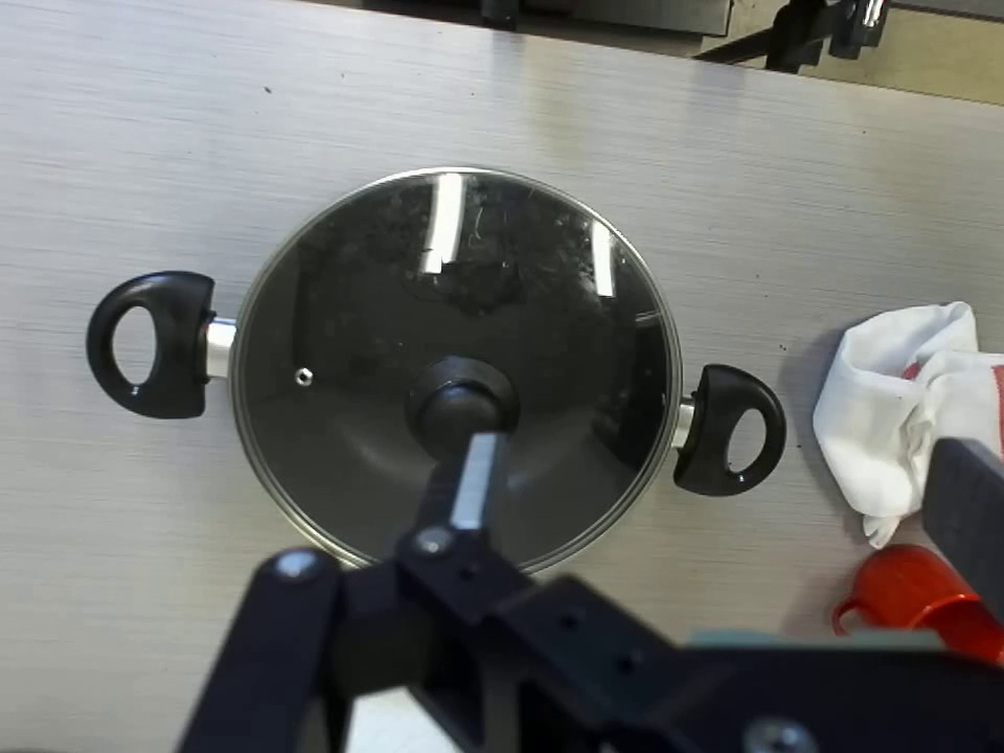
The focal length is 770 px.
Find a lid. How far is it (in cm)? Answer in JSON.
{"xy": [455, 315], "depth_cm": 41.6}
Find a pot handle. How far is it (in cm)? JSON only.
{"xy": [172, 294], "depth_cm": 40.2}
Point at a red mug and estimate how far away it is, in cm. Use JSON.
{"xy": [910, 594], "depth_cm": 56.2}
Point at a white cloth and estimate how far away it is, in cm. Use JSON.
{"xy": [915, 390], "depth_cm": 52.8}
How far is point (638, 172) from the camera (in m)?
0.514
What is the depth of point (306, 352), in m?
0.425
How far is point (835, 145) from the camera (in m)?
0.522
